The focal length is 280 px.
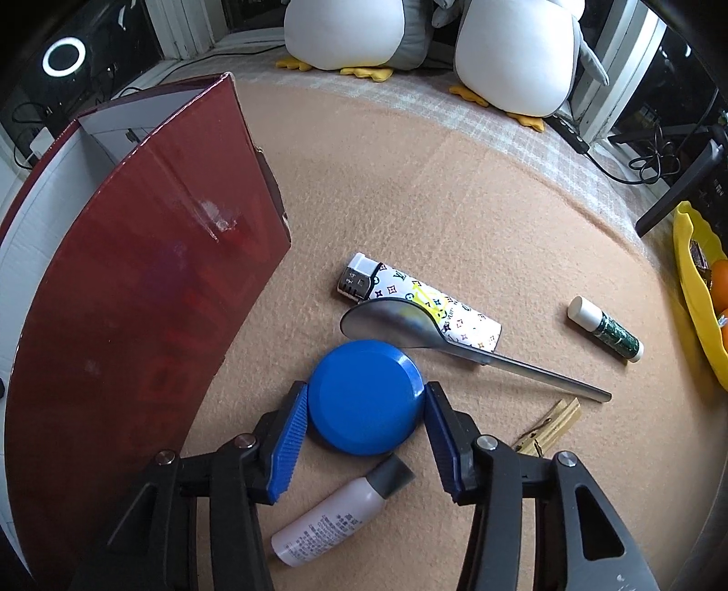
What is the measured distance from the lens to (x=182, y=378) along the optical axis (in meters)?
0.10

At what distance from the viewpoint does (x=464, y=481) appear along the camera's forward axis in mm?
64

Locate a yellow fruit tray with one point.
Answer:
(695,291)

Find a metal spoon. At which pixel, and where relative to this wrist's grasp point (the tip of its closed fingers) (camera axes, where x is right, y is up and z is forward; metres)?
[452, 348], offset (0.038, 0.022, -0.007)

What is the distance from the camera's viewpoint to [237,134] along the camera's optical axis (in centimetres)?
7.1

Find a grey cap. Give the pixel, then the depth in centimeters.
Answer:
[391, 477], 10.5 centimeters

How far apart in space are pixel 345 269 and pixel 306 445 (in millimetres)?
85

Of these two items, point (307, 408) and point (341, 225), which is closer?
point (307, 408)

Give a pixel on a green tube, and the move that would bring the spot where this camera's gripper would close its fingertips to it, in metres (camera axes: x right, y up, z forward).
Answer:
[606, 329], offset (0.144, 0.029, -0.007)

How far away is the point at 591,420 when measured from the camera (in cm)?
12.0

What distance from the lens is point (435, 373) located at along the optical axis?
0.13 metres

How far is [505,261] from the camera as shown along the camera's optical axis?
149mm

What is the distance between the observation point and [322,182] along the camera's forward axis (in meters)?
0.17

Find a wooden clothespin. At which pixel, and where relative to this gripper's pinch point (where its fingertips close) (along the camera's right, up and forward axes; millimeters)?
(550, 423), offset (91, -17, -19)

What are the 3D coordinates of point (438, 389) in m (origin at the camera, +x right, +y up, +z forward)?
(0.030, -0.030, 0.109)

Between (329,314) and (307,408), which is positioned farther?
(329,314)

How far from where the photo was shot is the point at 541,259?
151mm

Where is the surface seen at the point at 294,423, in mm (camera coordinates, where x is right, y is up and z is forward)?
(-25, -38, 93)

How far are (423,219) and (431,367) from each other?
0.09 m

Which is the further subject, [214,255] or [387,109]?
[387,109]

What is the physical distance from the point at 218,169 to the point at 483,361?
0.431ft

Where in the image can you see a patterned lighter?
(422, 302)

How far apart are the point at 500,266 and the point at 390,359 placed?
89 mm
